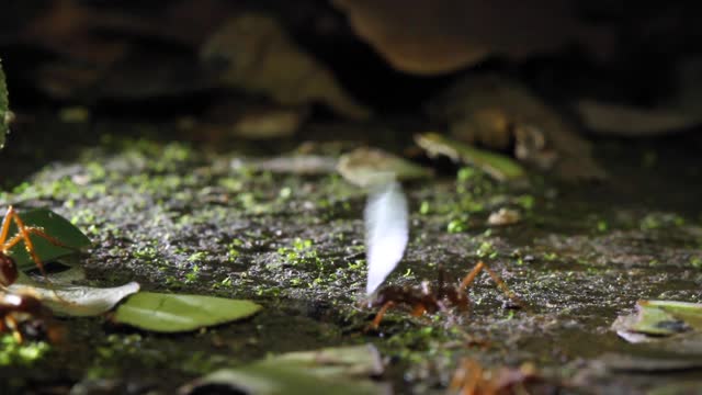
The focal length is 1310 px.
Edge to edge, the pale feather-like fragment at (385, 232) spans 5 mm.
Of the pair the pale feather-like fragment at (385, 232) and the green leaf fragment at (181, 312), the one farther out is the pale feather-like fragment.
The length of the pale feather-like fragment at (385, 232) is about 12 mm.
The estimate for the length of the green leaf fragment at (181, 312) is 12 mm.
